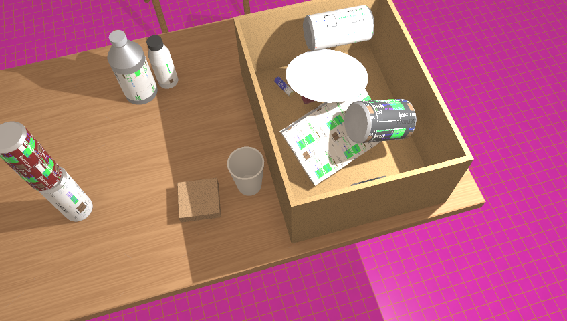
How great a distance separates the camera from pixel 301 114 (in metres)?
1.05

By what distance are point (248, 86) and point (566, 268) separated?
4.828ft

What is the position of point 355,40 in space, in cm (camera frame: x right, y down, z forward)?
(13.5, -22.5, 95.6)

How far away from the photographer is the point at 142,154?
1.01 metres

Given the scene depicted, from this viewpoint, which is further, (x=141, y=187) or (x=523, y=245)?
(x=523, y=245)

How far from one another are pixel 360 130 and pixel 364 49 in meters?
0.32

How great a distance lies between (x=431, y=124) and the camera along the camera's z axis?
90.9cm

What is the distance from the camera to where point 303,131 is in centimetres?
92.8

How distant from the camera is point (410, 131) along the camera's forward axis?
2.989ft

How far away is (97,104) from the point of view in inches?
42.24

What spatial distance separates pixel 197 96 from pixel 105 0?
67.41 inches

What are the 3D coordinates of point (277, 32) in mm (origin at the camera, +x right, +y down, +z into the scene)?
(-13, -254, 1011)

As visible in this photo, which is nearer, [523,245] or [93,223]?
[93,223]

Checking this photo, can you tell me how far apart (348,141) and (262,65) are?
274 mm

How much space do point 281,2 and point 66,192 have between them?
185.0 centimetres

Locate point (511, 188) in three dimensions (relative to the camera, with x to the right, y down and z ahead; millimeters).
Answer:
(889, 108, 1989)

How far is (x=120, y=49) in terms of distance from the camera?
948mm

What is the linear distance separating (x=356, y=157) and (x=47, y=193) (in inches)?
21.25

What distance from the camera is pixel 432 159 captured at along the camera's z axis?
3.099 feet

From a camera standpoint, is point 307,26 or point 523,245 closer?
point 307,26

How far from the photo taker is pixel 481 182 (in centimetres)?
200.3
